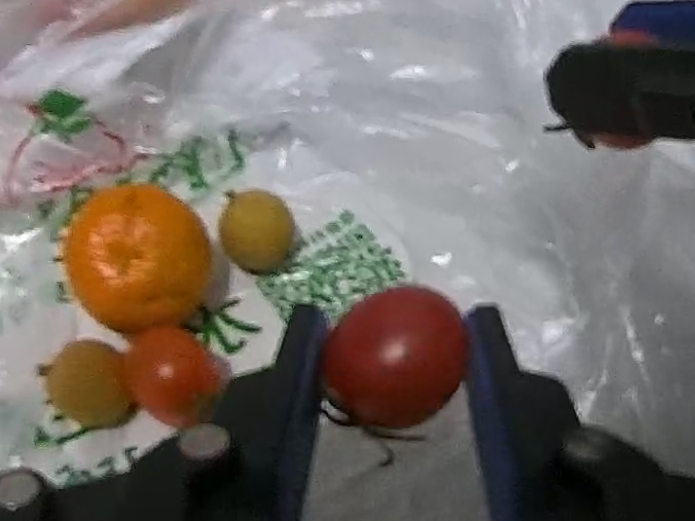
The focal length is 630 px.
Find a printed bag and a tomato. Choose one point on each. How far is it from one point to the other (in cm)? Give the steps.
Printed bag: pixel (333, 266), depth: about 19.9 cm
Tomato: pixel (395, 356), depth: about 10.3 cm
Difference across the image: about 1.9 cm
Depth difference = 19.9 - 10.3 = 9.6 cm
Straight-line distance = sqrt(difference across the image^2 + depth difference^2) = sqrt(1.9^2 + 9.6^2) = 9.8 cm
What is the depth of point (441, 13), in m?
0.212
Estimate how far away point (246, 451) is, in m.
0.078
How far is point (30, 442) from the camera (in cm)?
14.9
